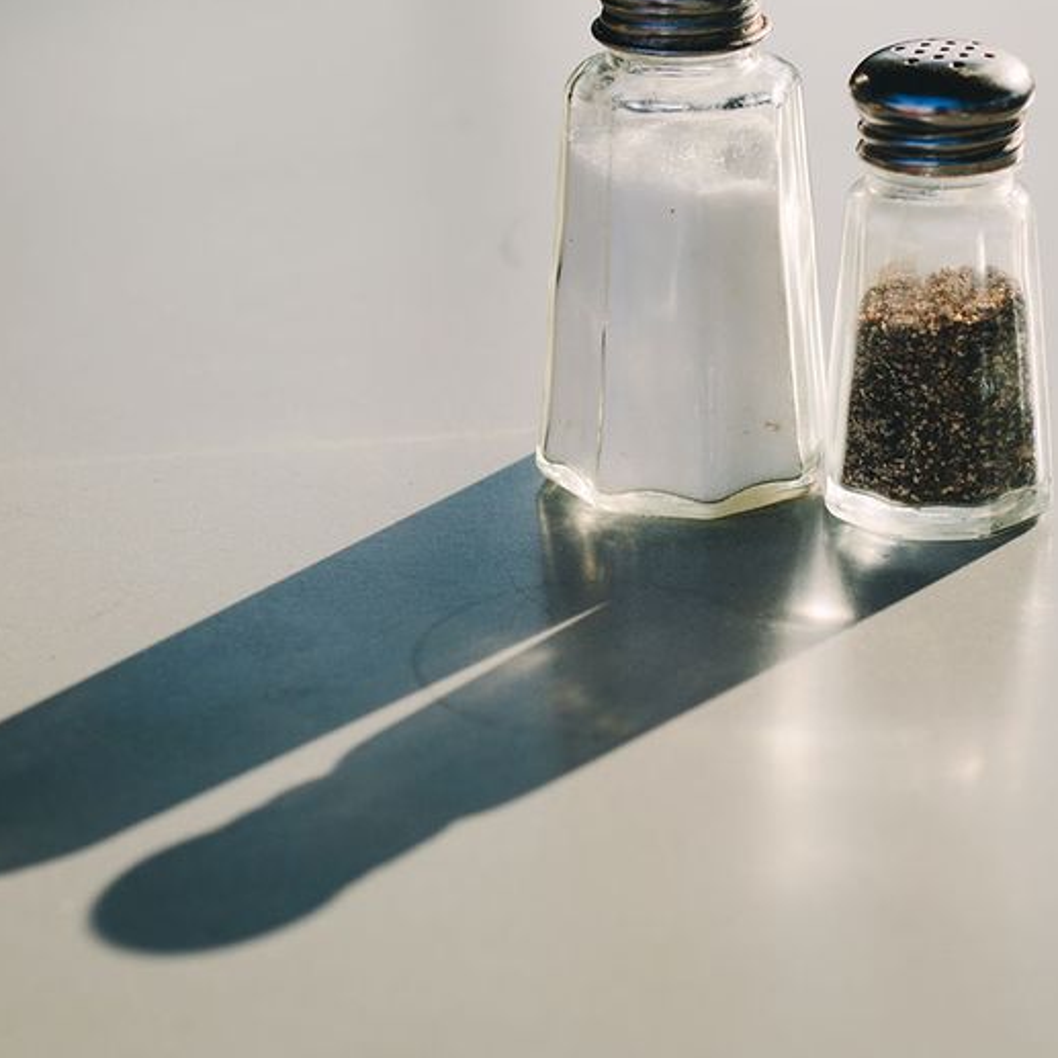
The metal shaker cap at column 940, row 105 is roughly 1.3 inches across.
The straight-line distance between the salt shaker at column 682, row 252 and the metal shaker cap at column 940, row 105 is 2.4 inches.
